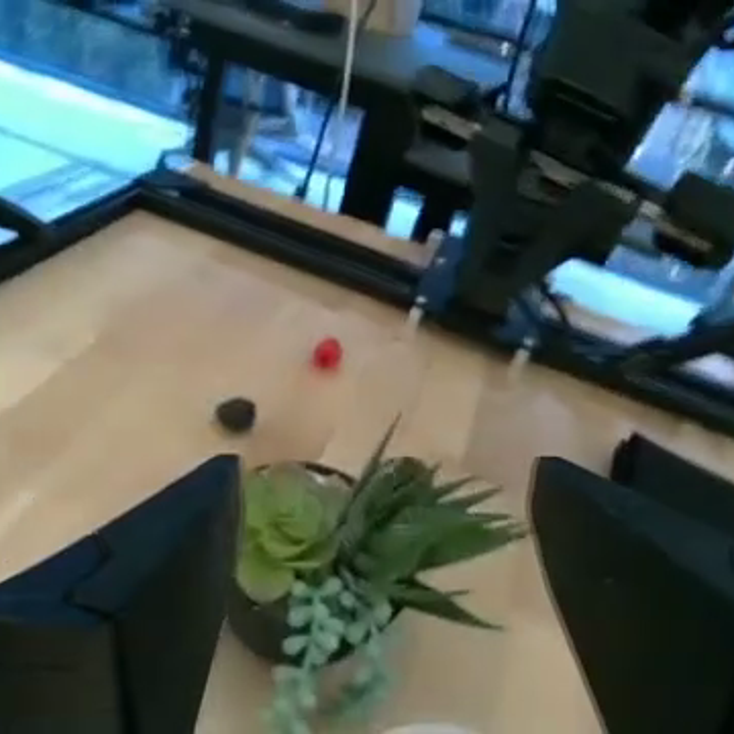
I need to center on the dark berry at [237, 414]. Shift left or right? Left
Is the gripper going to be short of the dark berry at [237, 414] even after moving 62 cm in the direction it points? No
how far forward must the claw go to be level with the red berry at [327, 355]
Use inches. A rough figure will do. 17 in
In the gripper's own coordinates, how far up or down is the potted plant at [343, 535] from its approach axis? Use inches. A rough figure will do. Down 4 in
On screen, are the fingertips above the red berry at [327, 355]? No
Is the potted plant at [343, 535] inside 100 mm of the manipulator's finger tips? No
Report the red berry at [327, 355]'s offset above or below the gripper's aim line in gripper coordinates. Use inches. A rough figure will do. Down 5 in
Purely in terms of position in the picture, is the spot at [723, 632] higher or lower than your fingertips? Lower
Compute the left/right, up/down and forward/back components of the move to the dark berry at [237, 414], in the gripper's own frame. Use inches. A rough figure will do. Left 3 in, then down 5 in, then forward 13 in
